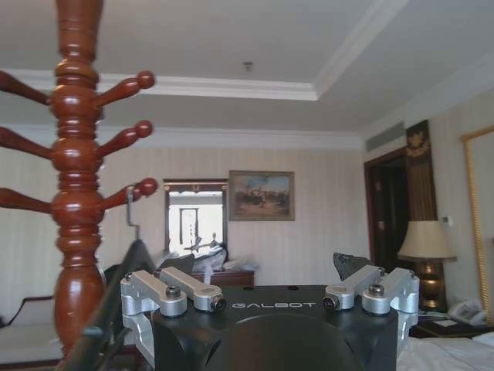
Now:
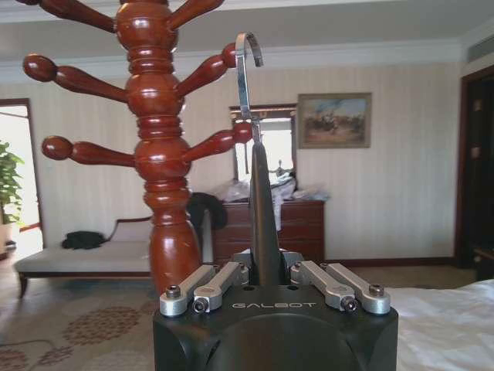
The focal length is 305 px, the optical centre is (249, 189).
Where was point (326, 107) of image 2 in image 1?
[255, 183]
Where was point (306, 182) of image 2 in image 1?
[236, 253]
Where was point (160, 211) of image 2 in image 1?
[71, 253]
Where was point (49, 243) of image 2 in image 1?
out of view
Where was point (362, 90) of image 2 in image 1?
[285, 169]
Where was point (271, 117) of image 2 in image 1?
[203, 190]
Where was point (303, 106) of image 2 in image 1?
[234, 181]
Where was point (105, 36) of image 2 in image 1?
[40, 106]
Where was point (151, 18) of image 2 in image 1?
[80, 97]
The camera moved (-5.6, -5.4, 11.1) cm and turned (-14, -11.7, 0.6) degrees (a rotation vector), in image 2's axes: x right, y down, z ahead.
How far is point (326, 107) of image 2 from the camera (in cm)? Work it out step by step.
Match in image 1: (255, 183)
Lens distortion: small
With the camera's turn undone = (255, 183) rotated by (14, 11.7, -0.6) degrees = (320, 105)
Disparity in x = 320 - 326 = -6 px, too small to triangulate
Depth ≈ 340.5 cm
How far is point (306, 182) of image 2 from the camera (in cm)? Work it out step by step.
Match in image 1: (236, 253)
Lens distortion: small
With the camera's turn undone = (236, 253) rotated by (14, 11.7, -0.6) degrees = (299, 177)
Disparity in x = 299 - 306 = -7 px, too small to triangulate
Depth ≈ 352.2 cm
